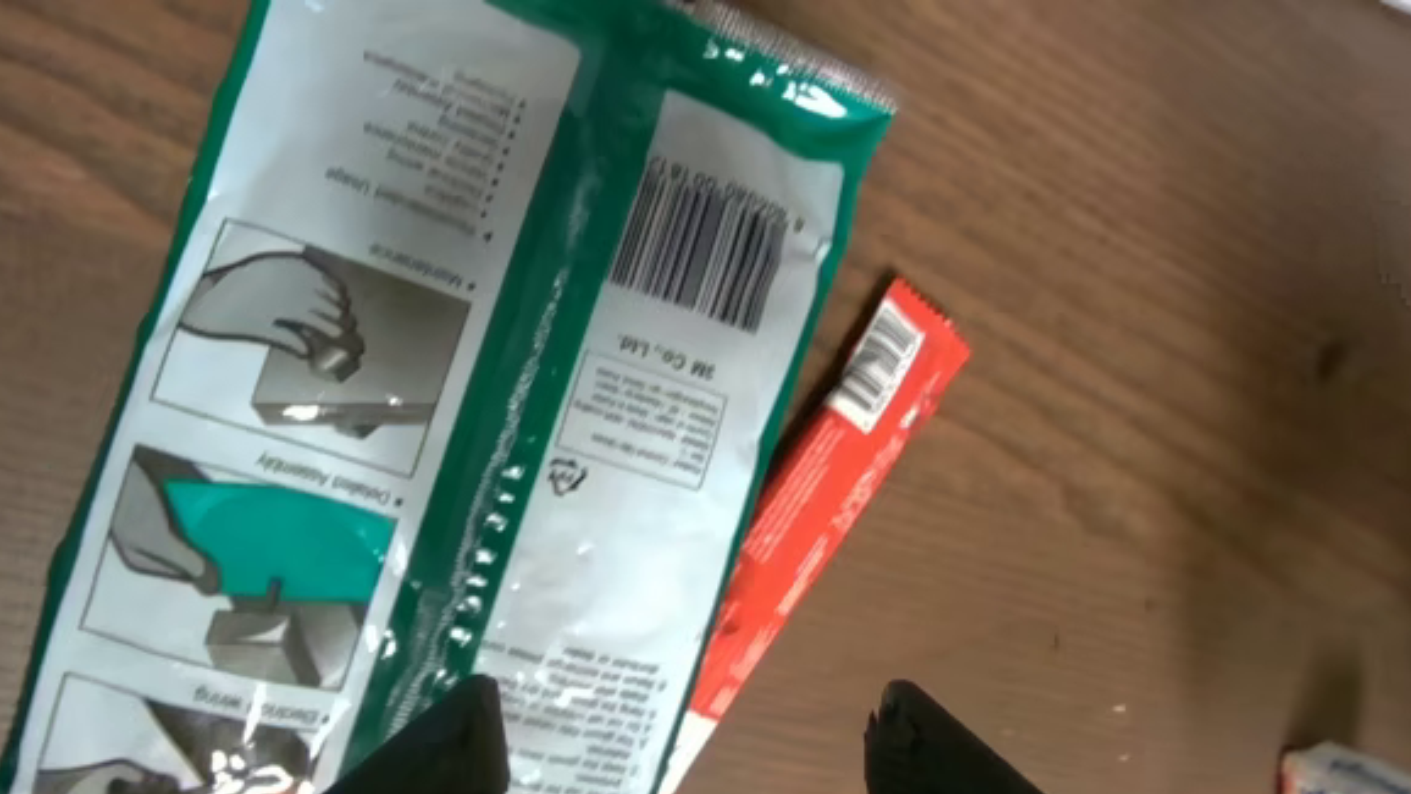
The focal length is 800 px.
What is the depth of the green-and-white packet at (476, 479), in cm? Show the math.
True span: about 13.3 cm
Opposite edges: (126, 379), (738, 555)
Apparent span = sqrt((738 - 126)^2 + (555 - 379)^2) = 637 px
Distance = focal length * true span / apparent span = 800 * 13.3 / 637 = 16.7 cm
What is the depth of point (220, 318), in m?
0.153
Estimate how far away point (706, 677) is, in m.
0.203
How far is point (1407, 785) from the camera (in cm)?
26.2
